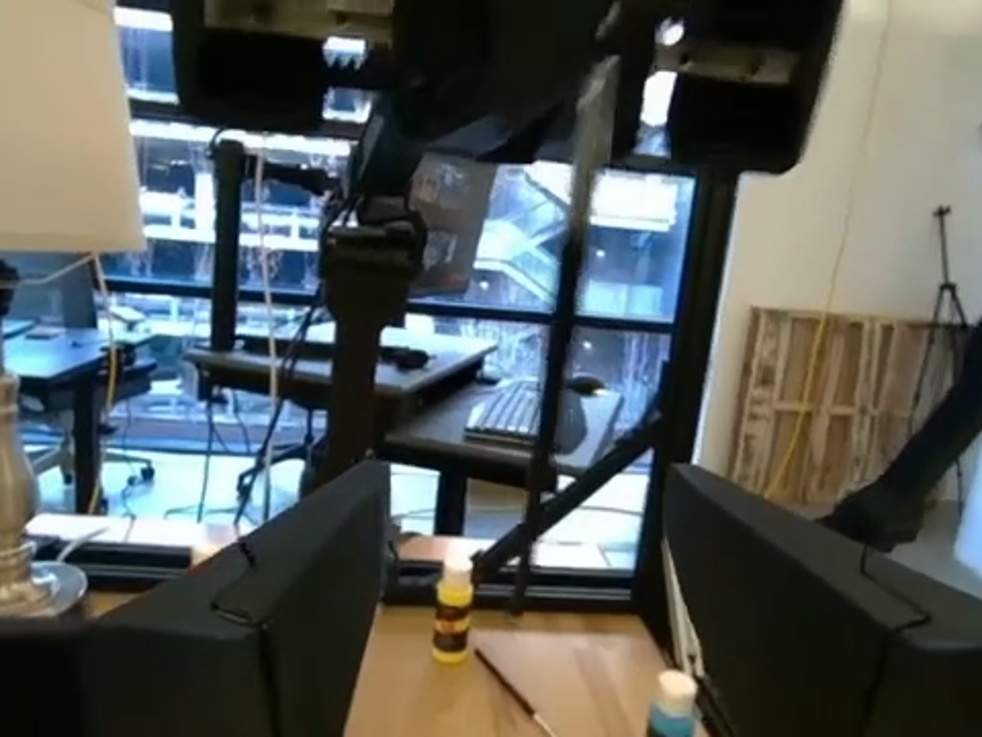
- TCP vertical move in camera frame for the white cap at pixel [678, 686]: Down.
- L/R of the white cap at pixel [678, 686] w.r.t. gripper: Right.
- the white cap at pixel [678, 686] forward distance from tips along the gripper's axis: 27.8 centimetres.
